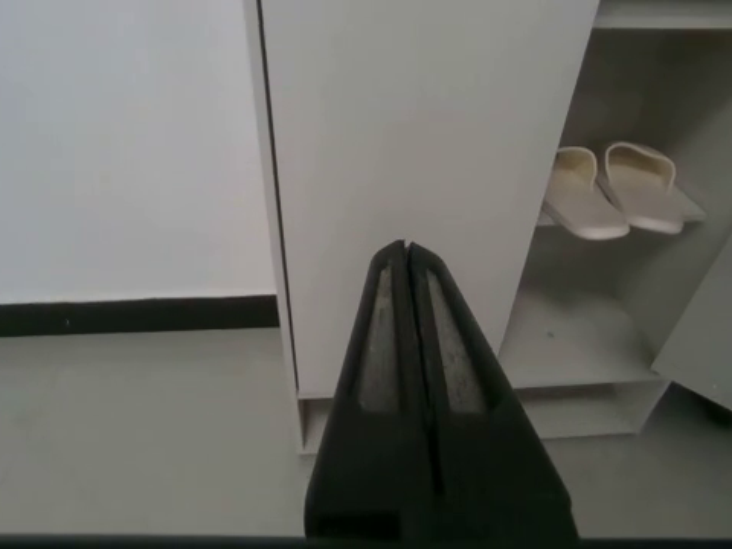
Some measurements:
Prompt: Depth estimate for the surface at 557,157, please. Use centimeters. Answer in JSON.
Response: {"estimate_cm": 63.2}

Prompt: which is nearer, the surface at 507,69 or the surface at 296,420
Answer in JSON.
Response: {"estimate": "surface at 507,69"}

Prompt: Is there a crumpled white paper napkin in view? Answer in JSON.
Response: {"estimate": false}

